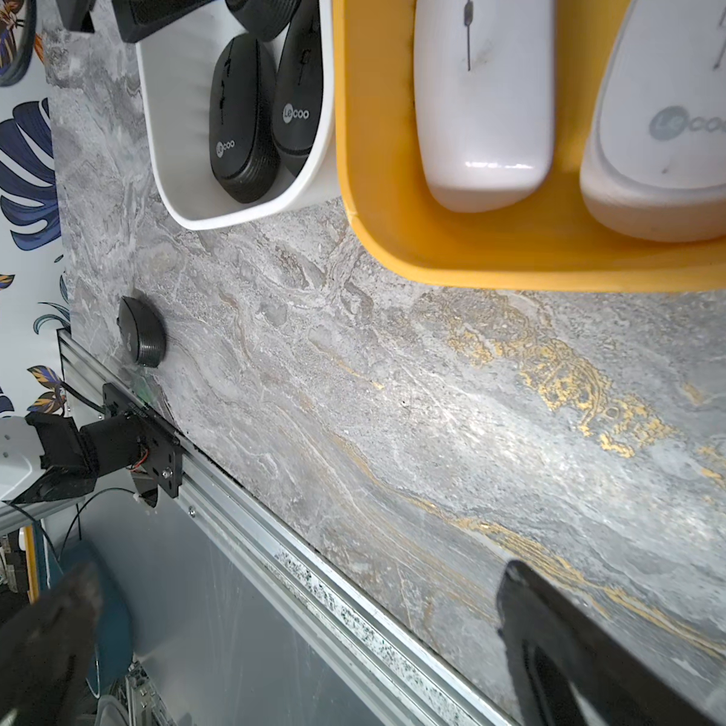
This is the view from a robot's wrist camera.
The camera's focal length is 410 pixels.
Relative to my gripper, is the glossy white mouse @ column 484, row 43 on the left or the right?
Should be right.

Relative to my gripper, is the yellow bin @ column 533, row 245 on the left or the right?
Should be right.

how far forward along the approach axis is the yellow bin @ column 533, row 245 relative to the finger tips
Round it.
Approximately 12cm.

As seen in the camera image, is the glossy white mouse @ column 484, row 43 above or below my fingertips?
In the camera image, the glossy white mouse @ column 484, row 43 is above the fingertips.

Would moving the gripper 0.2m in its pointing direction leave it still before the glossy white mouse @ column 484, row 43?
nope

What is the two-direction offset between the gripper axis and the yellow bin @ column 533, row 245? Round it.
It's 10cm to the right and 5cm up.

